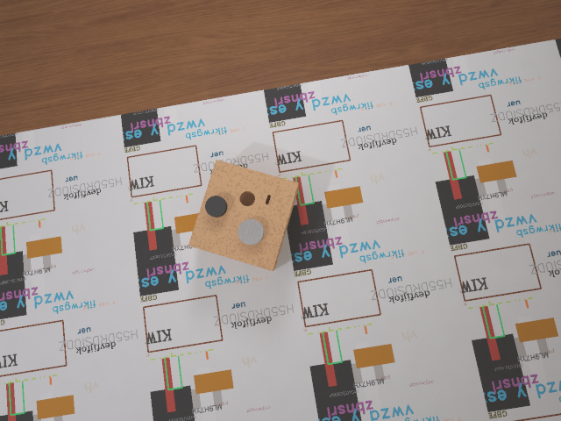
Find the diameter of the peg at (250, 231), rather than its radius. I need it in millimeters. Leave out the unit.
33
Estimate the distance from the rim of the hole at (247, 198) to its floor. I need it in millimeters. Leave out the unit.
23
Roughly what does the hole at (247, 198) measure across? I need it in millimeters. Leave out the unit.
20
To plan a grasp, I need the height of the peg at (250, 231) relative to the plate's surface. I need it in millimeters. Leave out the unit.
6
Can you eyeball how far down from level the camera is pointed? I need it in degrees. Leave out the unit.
82
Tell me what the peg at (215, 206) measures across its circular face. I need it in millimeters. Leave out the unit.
28
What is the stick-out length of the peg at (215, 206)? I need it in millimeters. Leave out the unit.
8
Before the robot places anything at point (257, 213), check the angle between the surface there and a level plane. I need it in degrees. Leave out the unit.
0
